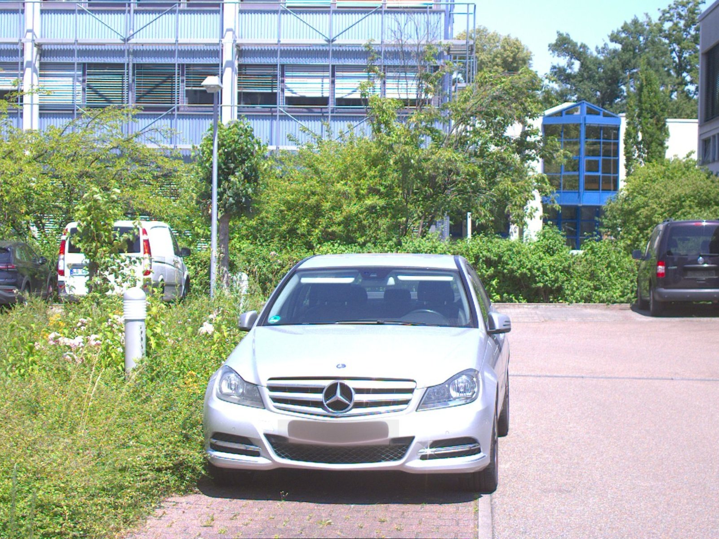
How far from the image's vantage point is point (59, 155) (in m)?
37.7

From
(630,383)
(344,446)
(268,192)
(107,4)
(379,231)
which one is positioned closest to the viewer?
(344,446)

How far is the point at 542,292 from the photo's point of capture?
33832 millimetres

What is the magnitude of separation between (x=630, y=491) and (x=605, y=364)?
1029 centimetres

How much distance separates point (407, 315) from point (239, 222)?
19687 millimetres

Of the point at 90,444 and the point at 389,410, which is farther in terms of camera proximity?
the point at 389,410

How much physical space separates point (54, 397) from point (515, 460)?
11.1ft

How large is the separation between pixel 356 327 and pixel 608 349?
42.9ft

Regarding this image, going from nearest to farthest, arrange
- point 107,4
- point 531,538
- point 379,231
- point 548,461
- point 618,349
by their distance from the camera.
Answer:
point 531,538 → point 548,461 → point 618,349 → point 379,231 → point 107,4

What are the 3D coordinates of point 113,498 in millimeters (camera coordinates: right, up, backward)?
(-1284, -1187, -8000)

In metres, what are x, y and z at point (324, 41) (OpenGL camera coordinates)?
(-1.02, 6.58, -44.65)

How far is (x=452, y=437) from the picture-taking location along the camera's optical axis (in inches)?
346

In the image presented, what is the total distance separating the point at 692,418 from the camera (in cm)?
1373

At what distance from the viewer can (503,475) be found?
29.9ft

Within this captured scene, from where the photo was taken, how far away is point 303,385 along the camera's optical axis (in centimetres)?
891

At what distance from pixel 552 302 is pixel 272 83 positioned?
2049cm

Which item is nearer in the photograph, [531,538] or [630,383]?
[531,538]

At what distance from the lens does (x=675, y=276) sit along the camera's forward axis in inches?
1152

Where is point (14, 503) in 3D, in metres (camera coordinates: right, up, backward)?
(-1.56, -1.05, -6.93)

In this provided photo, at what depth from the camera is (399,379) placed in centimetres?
887

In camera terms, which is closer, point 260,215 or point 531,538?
point 531,538

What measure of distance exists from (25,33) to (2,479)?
4097cm

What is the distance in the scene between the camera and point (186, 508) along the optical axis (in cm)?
892
